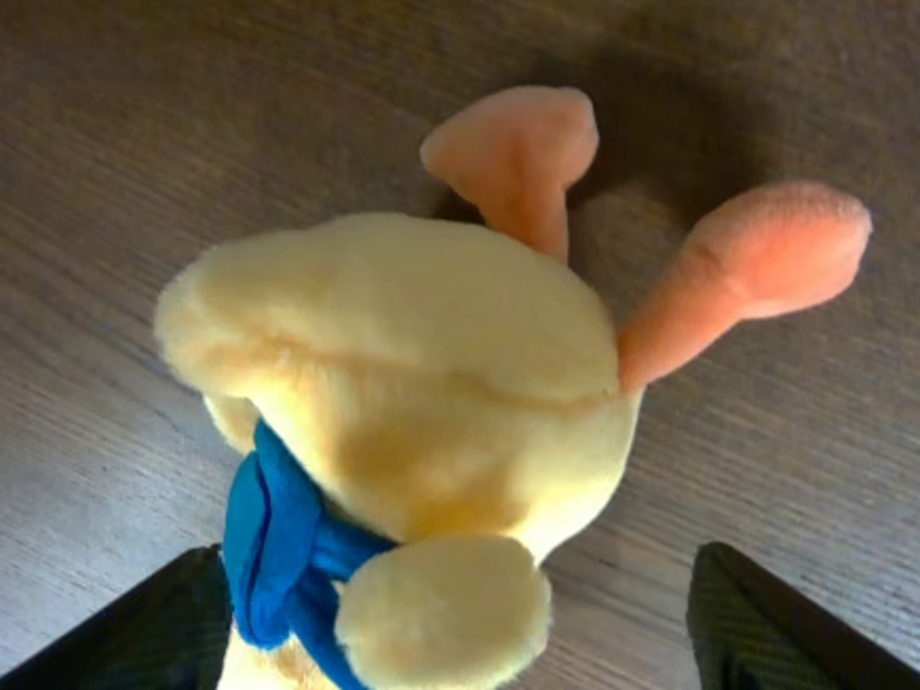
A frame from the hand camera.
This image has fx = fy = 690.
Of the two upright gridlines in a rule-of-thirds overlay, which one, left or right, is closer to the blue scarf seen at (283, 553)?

Left

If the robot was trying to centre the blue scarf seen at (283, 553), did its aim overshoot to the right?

Yes

